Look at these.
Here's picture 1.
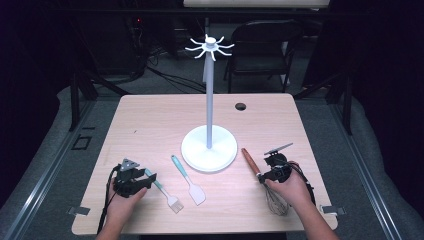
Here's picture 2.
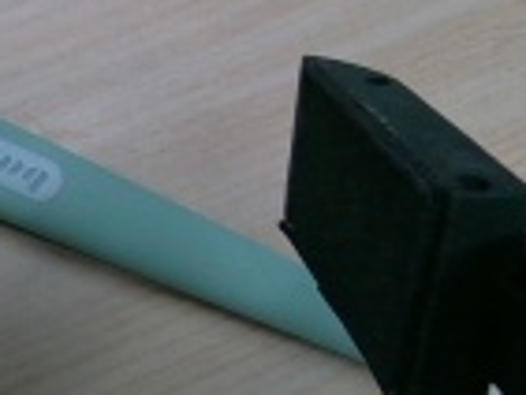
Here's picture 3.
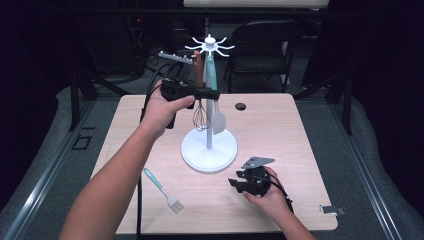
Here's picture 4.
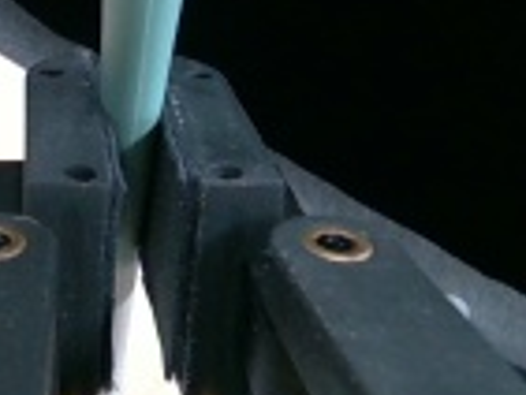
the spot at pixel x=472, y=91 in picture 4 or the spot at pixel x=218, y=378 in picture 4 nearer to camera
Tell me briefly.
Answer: The spot at pixel x=218, y=378 in picture 4, I think.
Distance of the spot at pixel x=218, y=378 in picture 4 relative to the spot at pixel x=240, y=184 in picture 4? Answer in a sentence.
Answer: The distance is about 2.3 centimeters.
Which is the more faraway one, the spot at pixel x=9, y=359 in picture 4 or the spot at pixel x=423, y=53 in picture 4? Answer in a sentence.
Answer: The spot at pixel x=423, y=53 in picture 4 is the farther one.
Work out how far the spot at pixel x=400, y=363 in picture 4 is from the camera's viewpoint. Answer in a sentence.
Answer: Its depth is about 6.7 centimeters.
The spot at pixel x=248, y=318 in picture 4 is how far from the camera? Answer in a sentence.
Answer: I'd estimate 9.0 centimeters.
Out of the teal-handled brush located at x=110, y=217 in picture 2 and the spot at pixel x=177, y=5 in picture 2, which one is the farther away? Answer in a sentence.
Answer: The spot at pixel x=177, y=5 in picture 2 is more distant.
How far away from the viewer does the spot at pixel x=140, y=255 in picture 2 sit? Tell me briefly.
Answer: Estimated at 12.6 centimeters.
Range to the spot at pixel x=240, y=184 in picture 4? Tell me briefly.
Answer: 8.5 centimeters, roughly.
